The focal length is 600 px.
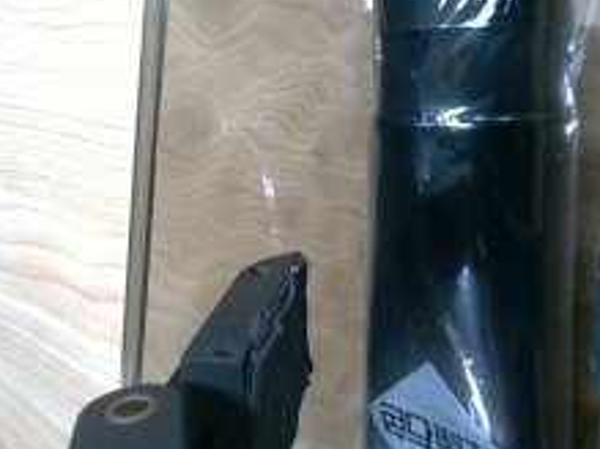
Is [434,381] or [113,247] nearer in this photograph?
[434,381]

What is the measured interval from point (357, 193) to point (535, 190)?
3.26 inches

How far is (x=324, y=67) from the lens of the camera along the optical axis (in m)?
0.167

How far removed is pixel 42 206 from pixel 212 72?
0.120 meters

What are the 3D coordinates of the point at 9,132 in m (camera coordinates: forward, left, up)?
(0.289, 0.126, 0.040)

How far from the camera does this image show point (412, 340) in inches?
3.79

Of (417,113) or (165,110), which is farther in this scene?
(165,110)

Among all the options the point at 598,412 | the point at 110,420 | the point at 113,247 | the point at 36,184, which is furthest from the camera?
the point at 36,184

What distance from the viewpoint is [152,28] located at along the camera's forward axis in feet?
0.709

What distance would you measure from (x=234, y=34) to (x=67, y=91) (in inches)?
3.79

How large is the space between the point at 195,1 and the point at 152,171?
0.060 meters

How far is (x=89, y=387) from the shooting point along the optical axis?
0.868ft

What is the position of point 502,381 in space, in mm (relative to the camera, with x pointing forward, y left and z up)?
(89, -32, -25)

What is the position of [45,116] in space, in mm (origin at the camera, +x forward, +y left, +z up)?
(267, 102, 44)

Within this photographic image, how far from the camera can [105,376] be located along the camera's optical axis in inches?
10.05

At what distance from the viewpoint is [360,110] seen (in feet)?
0.526

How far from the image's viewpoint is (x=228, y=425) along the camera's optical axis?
7.1 cm

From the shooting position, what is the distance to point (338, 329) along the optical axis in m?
0.170

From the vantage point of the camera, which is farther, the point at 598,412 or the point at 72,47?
the point at 72,47

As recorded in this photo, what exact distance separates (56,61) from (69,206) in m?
0.057

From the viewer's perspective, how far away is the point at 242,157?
0.629ft

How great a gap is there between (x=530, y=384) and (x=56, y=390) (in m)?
0.247

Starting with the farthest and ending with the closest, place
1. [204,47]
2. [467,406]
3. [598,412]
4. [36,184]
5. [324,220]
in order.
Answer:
1. [36,184]
2. [204,47]
3. [324,220]
4. [598,412]
5. [467,406]
